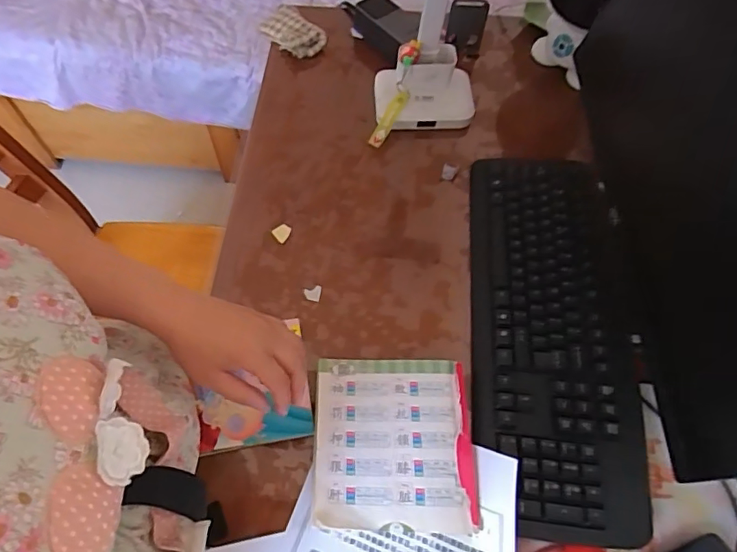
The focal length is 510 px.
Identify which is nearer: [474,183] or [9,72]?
[474,183]

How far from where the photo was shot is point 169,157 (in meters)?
1.63

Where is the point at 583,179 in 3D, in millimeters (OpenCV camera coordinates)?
(276, -126, 677)

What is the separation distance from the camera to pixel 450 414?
54.2 centimetres

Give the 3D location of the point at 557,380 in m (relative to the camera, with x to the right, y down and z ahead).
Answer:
(0.196, 0.109, 0.557)

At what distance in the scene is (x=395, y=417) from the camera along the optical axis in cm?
54.1

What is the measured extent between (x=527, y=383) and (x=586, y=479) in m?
0.10

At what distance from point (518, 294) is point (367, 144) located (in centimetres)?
30.1

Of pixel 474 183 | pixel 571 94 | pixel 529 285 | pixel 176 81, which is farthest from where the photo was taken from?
pixel 176 81

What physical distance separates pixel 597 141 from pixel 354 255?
0.49 meters

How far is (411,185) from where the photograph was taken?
70.3 centimetres

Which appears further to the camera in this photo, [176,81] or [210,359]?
[176,81]

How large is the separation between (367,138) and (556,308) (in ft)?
1.12

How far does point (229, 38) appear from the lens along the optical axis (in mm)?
1313

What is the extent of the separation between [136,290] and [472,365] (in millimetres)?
363

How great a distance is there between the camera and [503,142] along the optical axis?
2.884 feet

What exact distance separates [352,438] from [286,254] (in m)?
0.25

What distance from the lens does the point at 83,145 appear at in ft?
5.23

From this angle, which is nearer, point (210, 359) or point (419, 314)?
point (210, 359)

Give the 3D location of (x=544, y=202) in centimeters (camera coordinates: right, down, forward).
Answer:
(22.2, -9.4, 66.1)

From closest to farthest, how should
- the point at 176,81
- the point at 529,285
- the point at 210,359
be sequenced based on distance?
the point at 210,359, the point at 529,285, the point at 176,81

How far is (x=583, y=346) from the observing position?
0.57m

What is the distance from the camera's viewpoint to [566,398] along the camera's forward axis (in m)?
0.55
